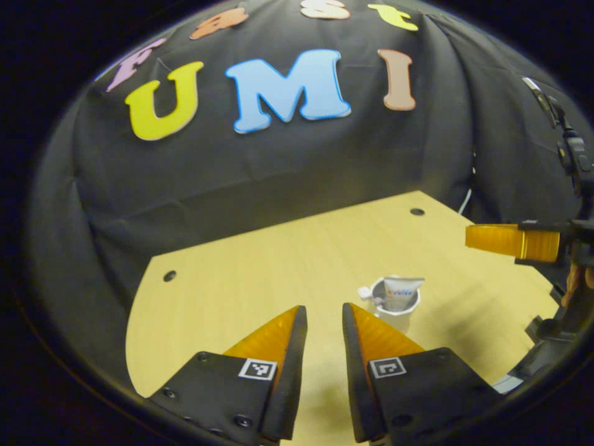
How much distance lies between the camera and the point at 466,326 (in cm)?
24.1

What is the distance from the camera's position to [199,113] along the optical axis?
0.405 meters

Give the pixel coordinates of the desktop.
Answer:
[273,272]

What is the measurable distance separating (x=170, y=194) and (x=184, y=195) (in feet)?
0.159

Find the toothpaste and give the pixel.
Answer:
(402, 291)

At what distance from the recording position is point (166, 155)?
442 mm

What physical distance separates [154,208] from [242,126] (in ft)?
1.299

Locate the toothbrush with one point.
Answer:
[368,293]

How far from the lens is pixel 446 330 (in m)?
0.254

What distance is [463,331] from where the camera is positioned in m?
0.235

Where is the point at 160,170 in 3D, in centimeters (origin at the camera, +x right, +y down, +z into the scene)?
(-40.5, -17.2, 46.0)

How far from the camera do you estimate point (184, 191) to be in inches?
20.36

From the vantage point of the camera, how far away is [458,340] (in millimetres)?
222

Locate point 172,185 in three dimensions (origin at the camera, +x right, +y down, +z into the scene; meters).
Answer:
(-0.374, -0.125, 0.498)

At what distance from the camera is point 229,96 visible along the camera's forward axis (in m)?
0.399
